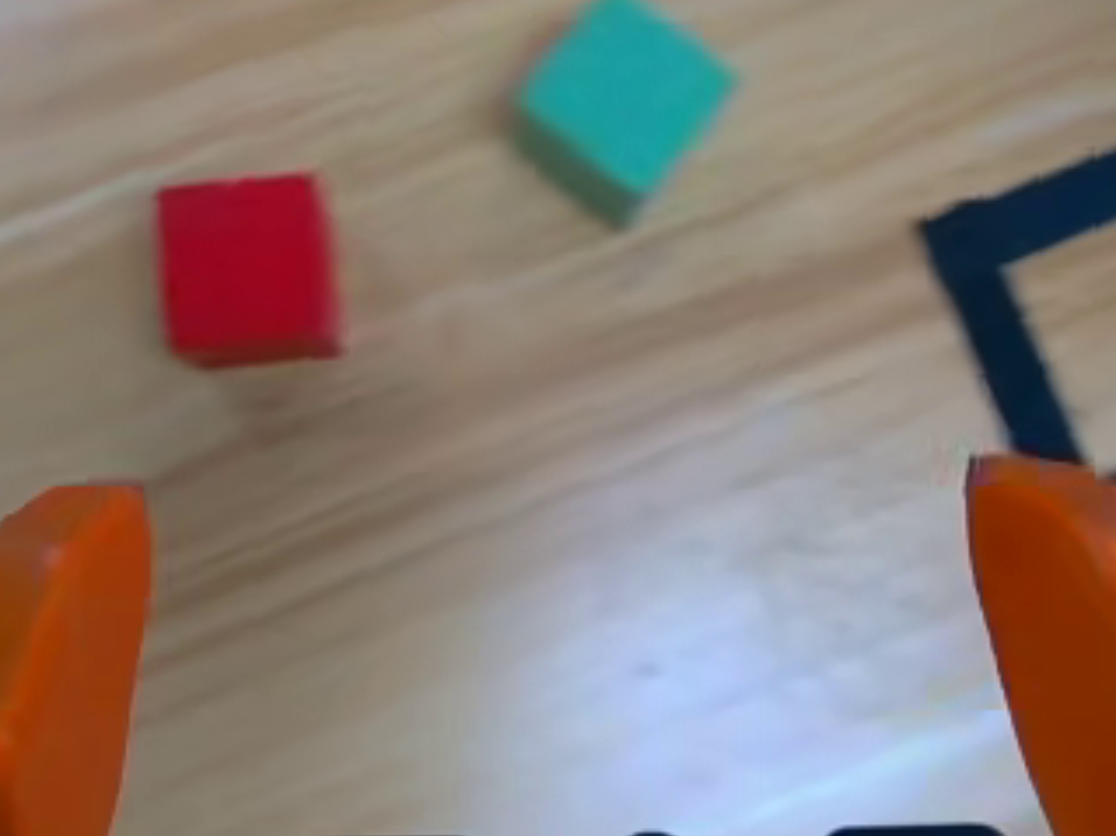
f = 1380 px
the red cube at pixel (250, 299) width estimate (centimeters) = 4.1
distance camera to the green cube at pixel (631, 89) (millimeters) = 336
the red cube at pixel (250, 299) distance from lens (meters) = 0.327
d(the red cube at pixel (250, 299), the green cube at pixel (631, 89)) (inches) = 4.2
